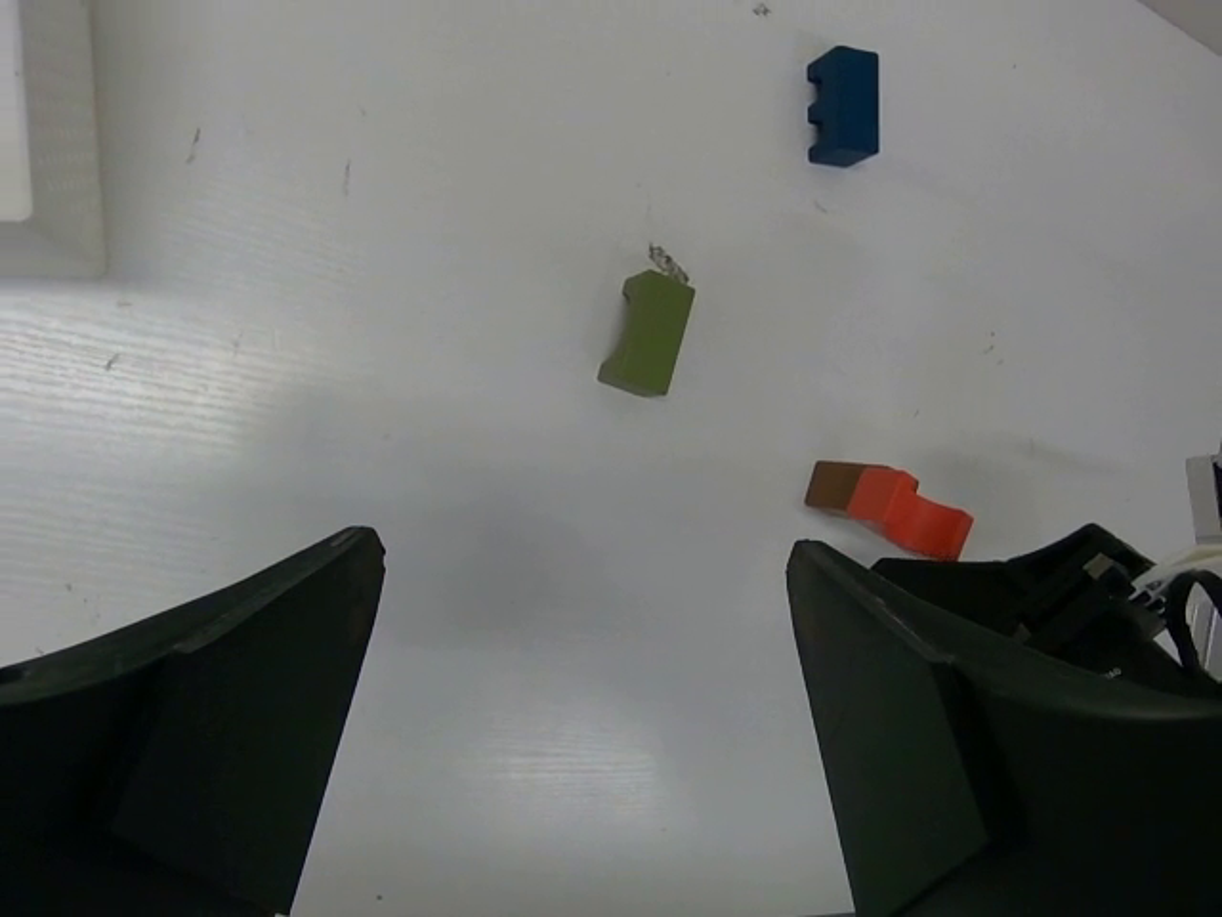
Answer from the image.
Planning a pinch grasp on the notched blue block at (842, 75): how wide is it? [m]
0.040
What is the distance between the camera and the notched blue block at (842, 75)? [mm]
432
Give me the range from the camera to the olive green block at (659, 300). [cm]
39.1
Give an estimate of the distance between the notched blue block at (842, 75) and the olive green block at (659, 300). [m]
0.183
